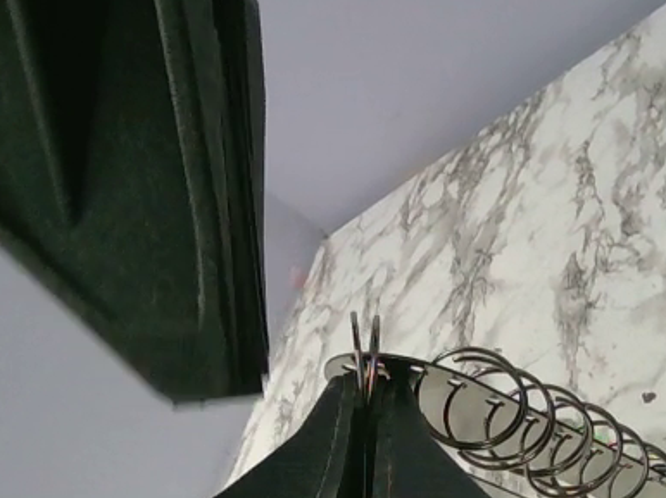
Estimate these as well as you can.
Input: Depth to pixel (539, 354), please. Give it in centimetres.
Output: Maybe 48.7 centimetres.
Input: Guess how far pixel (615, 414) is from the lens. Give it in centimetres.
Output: Maybe 39.3 centimetres.
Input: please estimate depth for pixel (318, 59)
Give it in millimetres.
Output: Its depth is about 870 millimetres.
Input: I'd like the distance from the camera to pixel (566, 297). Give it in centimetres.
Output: 50.1 centimetres from the camera.
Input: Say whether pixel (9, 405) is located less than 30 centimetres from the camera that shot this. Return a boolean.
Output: False
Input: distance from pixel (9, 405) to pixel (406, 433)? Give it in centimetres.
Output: Estimated: 71.8 centimetres.
